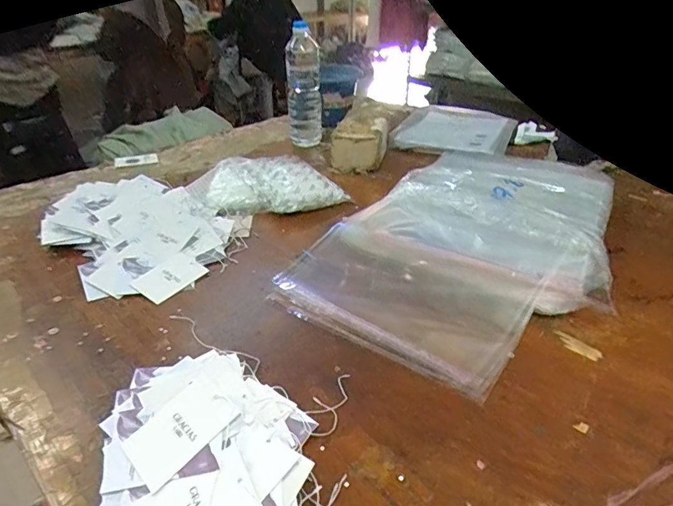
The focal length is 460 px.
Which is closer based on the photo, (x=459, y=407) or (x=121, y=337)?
(x=459, y=407)

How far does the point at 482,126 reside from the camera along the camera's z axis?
1.186 metres

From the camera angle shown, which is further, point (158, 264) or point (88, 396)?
point (158, 264)

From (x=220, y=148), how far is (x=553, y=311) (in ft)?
2.778

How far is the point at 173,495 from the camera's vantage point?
36.7 centimetres

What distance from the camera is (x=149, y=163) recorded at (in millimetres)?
1035

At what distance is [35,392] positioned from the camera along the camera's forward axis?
0.481 meters

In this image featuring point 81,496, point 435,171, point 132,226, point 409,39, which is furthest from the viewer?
point 409,39

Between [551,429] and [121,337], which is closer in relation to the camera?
[551,429]

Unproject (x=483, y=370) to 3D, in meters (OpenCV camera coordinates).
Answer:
(0.160, 0.127, 0.501)

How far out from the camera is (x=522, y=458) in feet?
1.356

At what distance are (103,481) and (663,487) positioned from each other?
0.465 m

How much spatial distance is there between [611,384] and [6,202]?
3.354 feet

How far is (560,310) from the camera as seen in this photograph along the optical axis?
561 millimetres

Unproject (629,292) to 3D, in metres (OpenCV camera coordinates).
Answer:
(0.388, 0.052, 0.609)

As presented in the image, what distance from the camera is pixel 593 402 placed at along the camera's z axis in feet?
1.514

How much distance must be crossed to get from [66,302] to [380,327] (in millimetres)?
413

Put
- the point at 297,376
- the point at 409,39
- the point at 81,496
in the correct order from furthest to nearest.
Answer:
1. the point at 409,39
2. the point at 297,376
3. the point at 81,496

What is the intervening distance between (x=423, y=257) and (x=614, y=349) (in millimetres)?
253

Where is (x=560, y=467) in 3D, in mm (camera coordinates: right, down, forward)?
(198, 189, 405)

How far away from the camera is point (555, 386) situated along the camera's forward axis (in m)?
0.481

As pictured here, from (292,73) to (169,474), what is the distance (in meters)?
0.868

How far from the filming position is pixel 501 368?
1.652 ft
